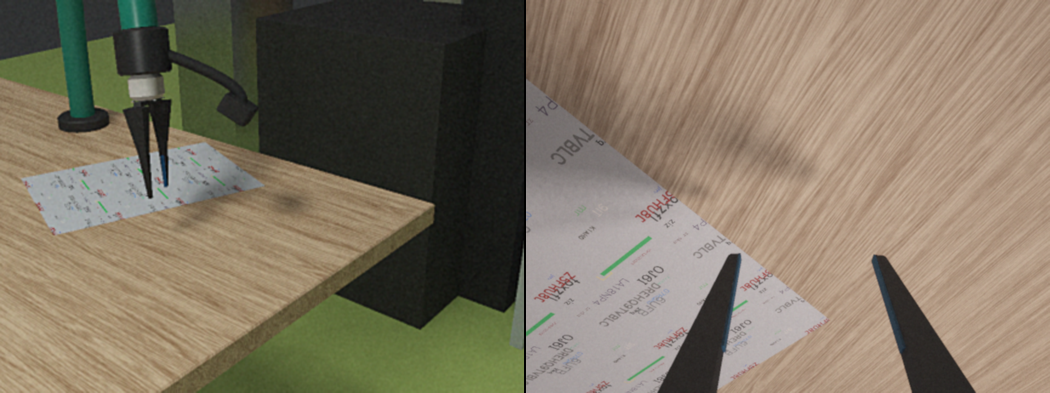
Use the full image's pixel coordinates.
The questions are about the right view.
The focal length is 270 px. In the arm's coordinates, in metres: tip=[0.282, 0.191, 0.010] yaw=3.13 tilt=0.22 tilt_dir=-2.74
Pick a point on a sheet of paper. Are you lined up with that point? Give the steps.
Sheet of paper: at (627, 270)
Spot straight below the gripper: (786, 203)
Error right in the picture ≈ -0.098 m
Error up in the picture ≈ -0.037 m
Picture right, in the arm's axes = (cos(yaw), sin(yaw)) = (cos(3.13), sin(3.13)) = (-1.000, 0.012)
Picture up, in the arm's axes = (-sin(yaw), cos(yaw)) = (-0.012, -1.000)
Move = error right · picture right + error up · picture up = -0.098 · (-1.000, 0.012) + (-0.037) · (-0.012, -1.000) = (0.098, 0.036) m
Goal = tip + move = (0.282, 0.191) + (0.098, 0.036) = (0.380, 0.227) m
Distance to move = √(0.098² + 0.036²) = 0.104 m
Lined up (within 0.02 m)? 0.104 ≥ 0.02, so no
